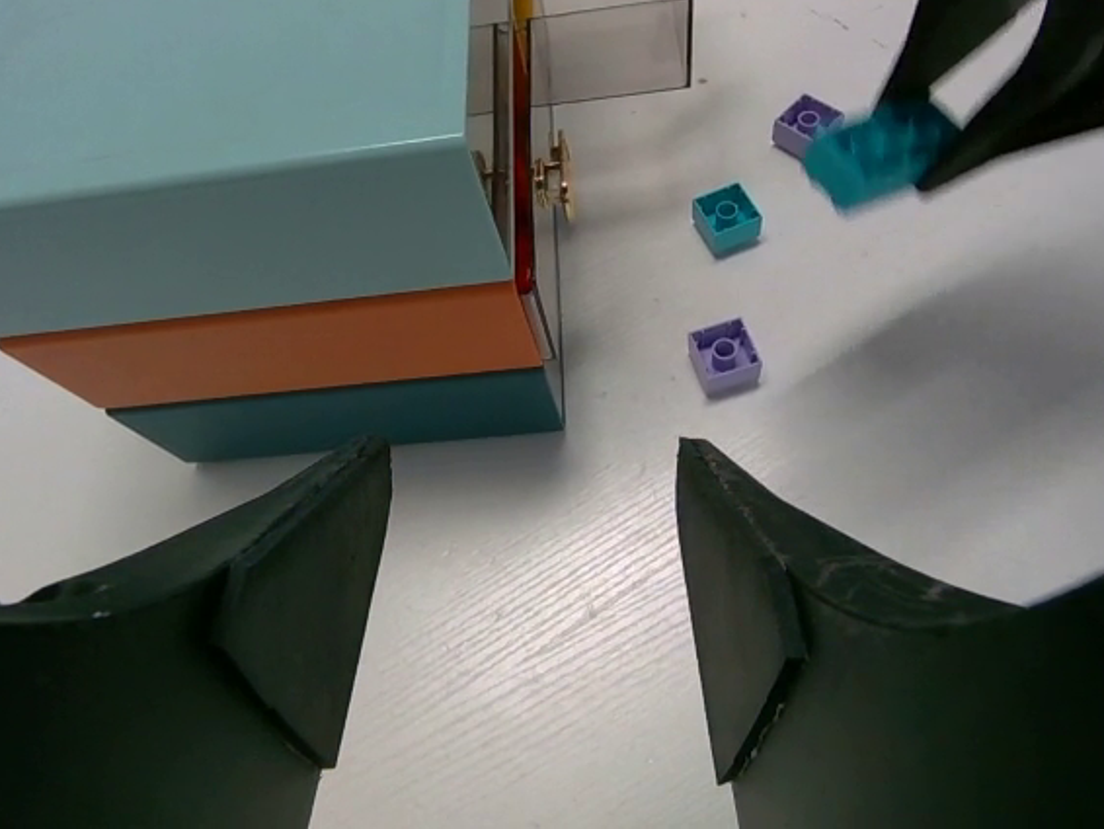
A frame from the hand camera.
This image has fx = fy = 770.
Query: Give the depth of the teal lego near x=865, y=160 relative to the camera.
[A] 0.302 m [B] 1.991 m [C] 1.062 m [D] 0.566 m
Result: A
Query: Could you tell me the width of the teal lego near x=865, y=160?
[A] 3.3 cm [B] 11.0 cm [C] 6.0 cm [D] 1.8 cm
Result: A
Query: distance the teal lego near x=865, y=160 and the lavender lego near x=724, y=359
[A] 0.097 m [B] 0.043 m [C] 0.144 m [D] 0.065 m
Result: C
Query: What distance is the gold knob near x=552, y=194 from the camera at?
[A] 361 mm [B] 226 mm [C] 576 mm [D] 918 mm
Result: A
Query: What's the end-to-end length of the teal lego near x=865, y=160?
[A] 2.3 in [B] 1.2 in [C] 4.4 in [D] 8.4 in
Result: A
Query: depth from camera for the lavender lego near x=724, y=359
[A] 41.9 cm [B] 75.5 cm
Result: A
